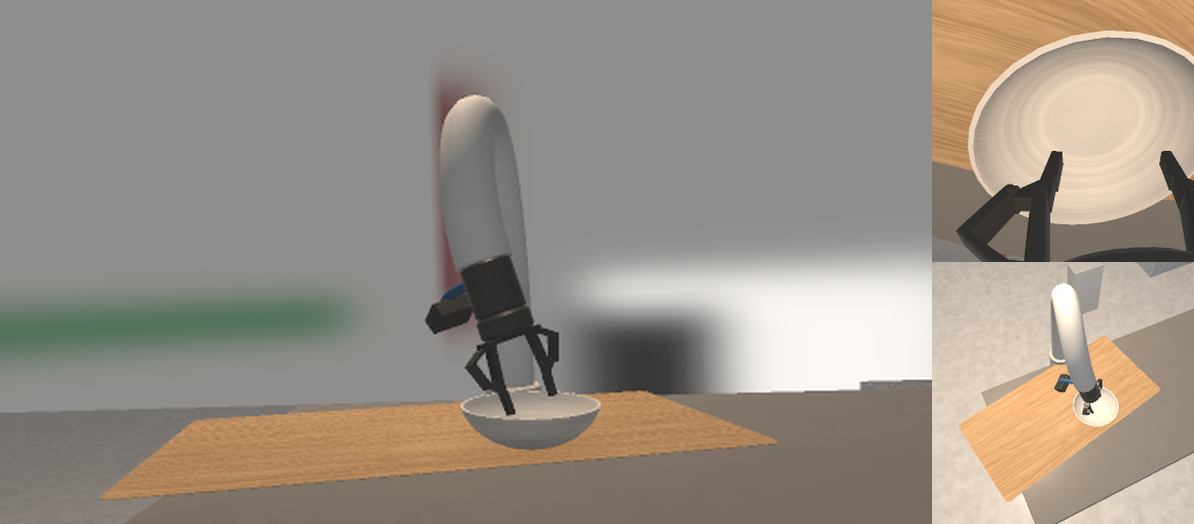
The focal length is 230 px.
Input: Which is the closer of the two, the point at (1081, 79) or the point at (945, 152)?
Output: The point at (1081, 79).
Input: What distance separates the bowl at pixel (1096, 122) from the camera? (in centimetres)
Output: 16.9cm.
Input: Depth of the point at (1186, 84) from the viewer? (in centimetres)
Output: 12.6cm.
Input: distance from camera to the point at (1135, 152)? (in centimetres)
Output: 18.8cm.
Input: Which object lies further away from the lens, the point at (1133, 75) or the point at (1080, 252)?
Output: The point at (1080, 252).
